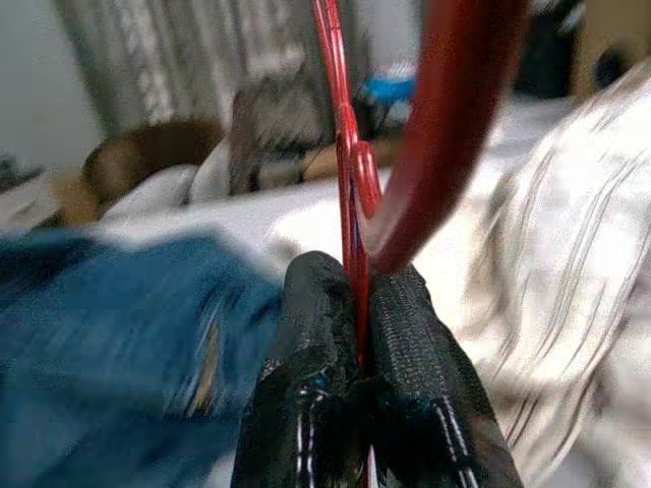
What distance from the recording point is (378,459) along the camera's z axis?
0.207 ft

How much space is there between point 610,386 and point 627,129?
0.723 feet

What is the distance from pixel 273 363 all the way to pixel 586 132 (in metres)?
0.39

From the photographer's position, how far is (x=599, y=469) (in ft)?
0.70

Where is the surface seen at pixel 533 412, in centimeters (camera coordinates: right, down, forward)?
(12.0, 9.8, 23.8)

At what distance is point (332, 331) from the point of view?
2.57 inches

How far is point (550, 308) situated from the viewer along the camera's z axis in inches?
10.18

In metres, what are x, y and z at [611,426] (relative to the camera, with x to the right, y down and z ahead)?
(0.154, 0.099, 0.223)

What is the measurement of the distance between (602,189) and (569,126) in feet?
0.36

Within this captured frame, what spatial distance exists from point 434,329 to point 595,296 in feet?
0.82

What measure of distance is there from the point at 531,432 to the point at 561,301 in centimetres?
8.0

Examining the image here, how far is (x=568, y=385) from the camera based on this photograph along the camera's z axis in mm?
240

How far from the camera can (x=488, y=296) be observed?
298 millimetres

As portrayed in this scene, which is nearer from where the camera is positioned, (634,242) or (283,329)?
(283,329)

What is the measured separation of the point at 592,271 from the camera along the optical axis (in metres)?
0.26

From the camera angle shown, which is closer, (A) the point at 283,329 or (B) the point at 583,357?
(A) the point at 283,329

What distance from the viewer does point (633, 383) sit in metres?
0.23

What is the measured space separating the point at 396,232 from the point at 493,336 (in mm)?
249

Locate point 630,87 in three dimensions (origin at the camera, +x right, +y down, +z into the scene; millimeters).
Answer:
(274, -140, 372)

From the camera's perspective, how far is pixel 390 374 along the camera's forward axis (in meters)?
0.06
